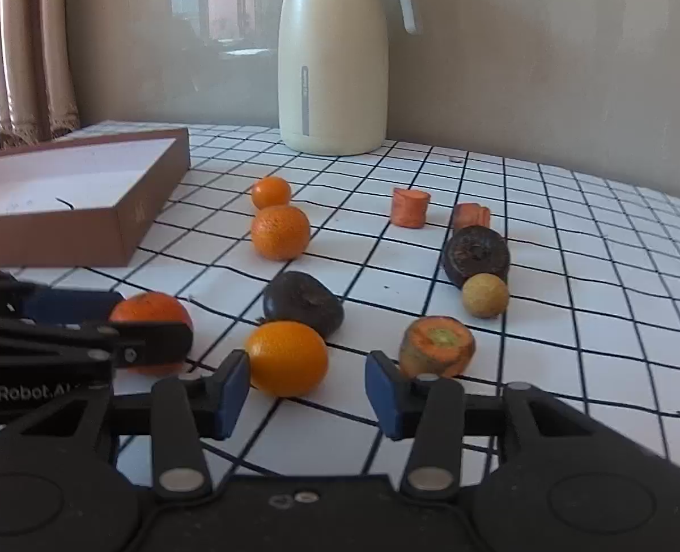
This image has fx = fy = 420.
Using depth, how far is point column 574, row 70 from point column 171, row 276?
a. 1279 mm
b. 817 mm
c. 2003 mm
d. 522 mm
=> d
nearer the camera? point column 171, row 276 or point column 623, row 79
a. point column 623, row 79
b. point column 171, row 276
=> b
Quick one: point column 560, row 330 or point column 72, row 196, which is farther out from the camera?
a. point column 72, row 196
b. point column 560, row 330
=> a
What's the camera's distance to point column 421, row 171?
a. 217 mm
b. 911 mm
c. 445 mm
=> c
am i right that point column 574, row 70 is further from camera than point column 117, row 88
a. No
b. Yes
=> a
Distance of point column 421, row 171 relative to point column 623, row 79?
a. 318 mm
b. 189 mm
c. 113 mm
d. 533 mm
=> a
